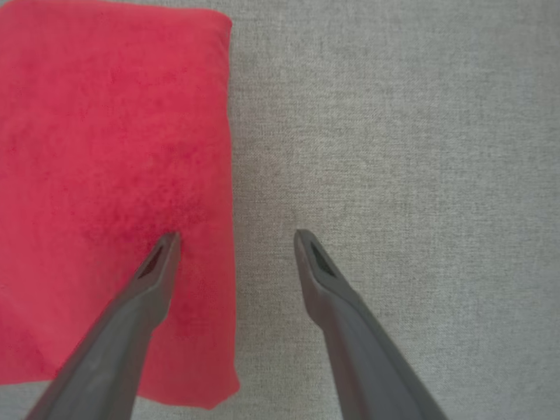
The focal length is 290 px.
What distance separates pixel (555, 217) from the camera? Reply in plain English. Pixel (555, 217) has a depth from the camera of 0.157 m.
Compute the depth of pixel (190, 60) in camera coordinates. Reply in plain English. The camera sees pixel (190, 60) at a depth of 0.111 m.
What's the z-distance of pixel (459, 85) from the camera? Reply in plain English. The estimated depth of pixel (459, 85) from the camera is 0.154 m.
